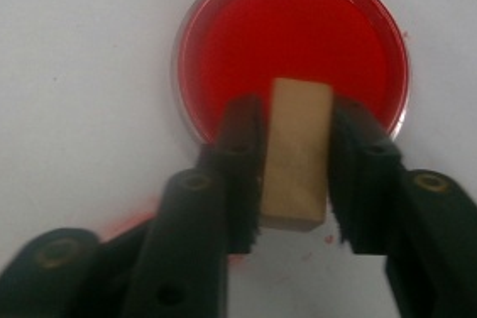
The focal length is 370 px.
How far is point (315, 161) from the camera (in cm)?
9.2
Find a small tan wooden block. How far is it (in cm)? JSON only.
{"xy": [293, 208], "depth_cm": 8.9}
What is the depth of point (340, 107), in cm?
9.5
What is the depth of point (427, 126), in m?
0.134
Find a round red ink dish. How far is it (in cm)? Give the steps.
Location: (288, 21)
Endpoints: (176, 53), (402, 47)
Size in the image = √((402 − 176)² + (53 − 47)²) = 226 px
Actual size ≈ 7.5 cm
Distance = focal length × actual size / size in the image = 370 × 7.5 / 226 = 12.3 cm
